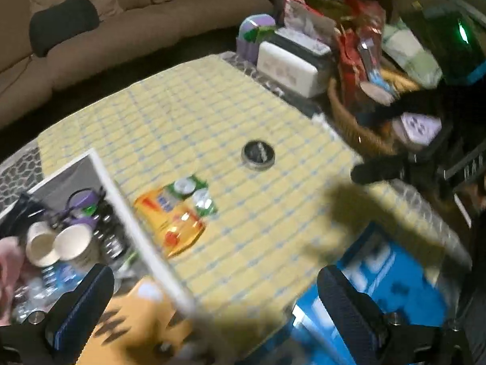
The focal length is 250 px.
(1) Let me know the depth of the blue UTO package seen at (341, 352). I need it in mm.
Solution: 198 mm
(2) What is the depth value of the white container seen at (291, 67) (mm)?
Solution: 475 mm
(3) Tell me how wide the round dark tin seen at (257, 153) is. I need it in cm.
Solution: 5.8 cm
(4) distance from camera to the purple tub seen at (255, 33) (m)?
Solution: 0.546 m
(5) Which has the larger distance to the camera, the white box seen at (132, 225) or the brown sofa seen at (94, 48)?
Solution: the brown sofa
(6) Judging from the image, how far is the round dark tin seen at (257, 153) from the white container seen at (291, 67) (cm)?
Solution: 23.7 cm
